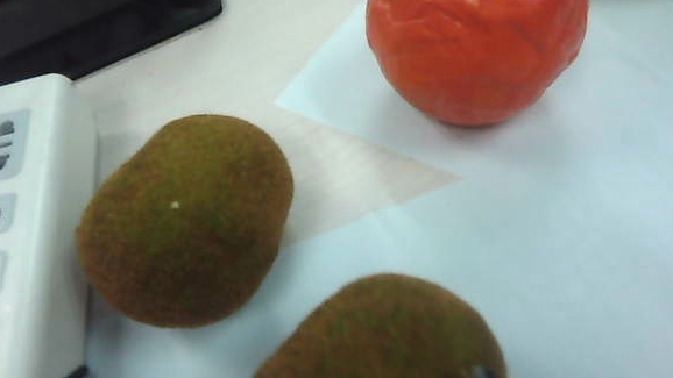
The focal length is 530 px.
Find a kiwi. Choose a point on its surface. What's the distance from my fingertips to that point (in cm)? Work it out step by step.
Where the fingertips would meet: at (280, 375), depth ≈ 9.5 cm
Kiwi: at (178, 233), depth ≈ 14.3 cm
Forward = object depth - fingertip depth = 14.3 - 9.5 = 4.8 cm
Right of the fingertips ≈ -3.2 cm
Down from the fingertips ≈ -1.9 cm
Straight-line distance = √(forward² + right² + down²) = √(4.8² + (-3.2)² + (-1.9)²) = 6.1 cm
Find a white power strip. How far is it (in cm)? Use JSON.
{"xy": [23, 136], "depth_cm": 19.4}
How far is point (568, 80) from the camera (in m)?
0.223
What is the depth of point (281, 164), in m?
0.172
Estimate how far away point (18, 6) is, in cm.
29.5
